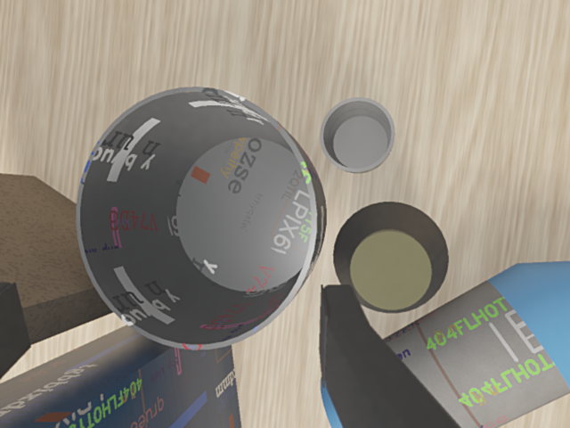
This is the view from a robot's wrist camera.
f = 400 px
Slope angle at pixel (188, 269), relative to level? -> 80 degrees
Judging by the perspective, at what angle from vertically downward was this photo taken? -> 14 degrees
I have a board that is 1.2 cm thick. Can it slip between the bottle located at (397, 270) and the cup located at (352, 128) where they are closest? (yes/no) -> yes
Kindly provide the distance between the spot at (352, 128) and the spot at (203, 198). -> 12.2 cm
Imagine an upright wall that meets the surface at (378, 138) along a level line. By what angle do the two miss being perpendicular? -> 0 degrees
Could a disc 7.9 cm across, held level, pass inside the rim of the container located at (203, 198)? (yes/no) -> yes
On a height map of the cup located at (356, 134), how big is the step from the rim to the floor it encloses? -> 3.4 cm
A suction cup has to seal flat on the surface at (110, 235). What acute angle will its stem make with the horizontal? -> 2 degrees
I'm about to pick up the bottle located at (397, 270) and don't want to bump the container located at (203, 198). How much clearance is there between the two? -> 0.9 cm
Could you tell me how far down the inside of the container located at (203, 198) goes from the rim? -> 9.2 cm
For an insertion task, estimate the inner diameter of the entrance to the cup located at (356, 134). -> 4.1 cm
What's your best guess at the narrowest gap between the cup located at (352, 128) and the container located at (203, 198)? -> 0.9 cm
